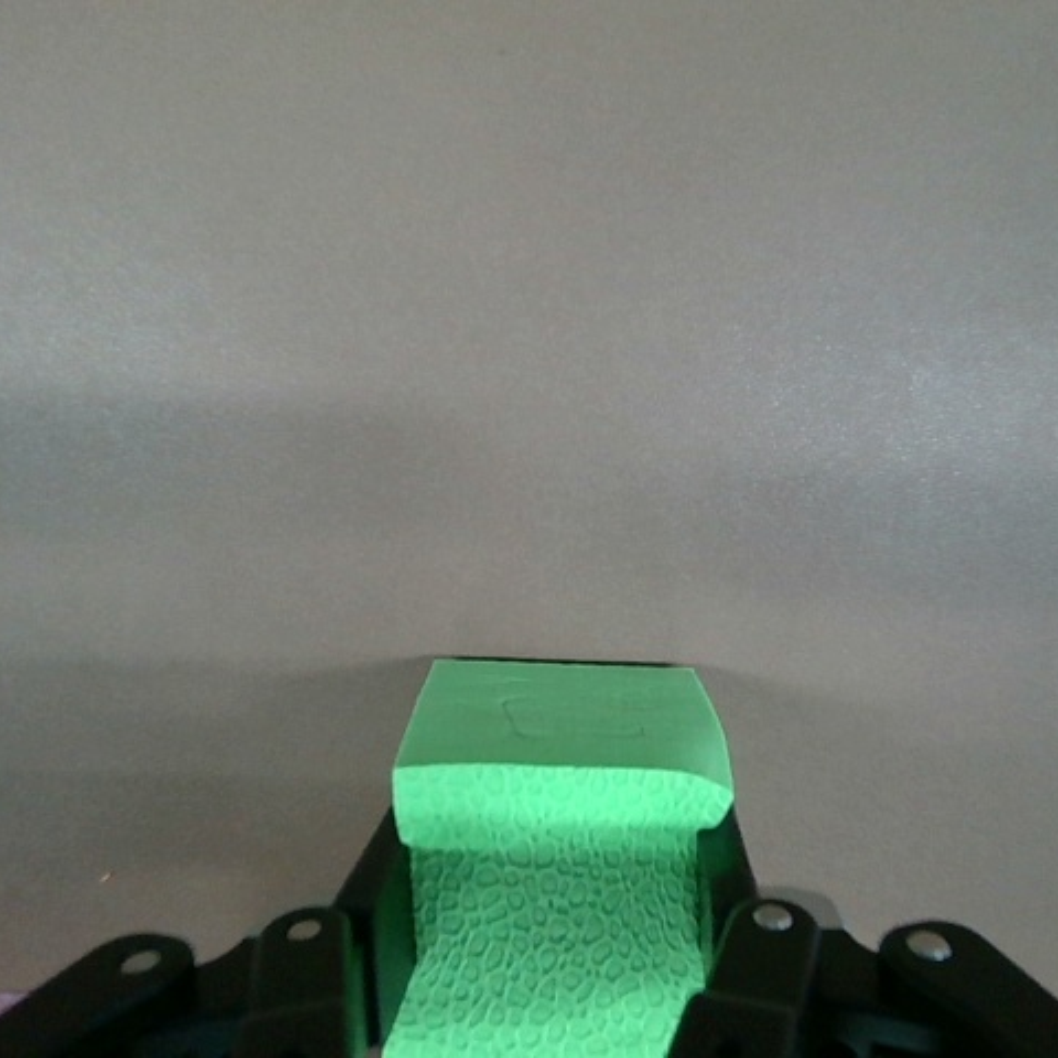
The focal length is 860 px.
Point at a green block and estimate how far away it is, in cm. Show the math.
Pixel: (558, 787)
Edges: (412, 858), (694, 867)
Apparent size = √((694 − 412)² + (867 − 858)²) = 282 px
True size ≈ 4.6 cm
Distance from the camera = focal length × true size / apparent size = 860 × 4.6 / 282 = 14.0 cm
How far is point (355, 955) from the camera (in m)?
0.112
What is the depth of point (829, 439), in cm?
20.3
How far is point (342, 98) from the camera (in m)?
0.184
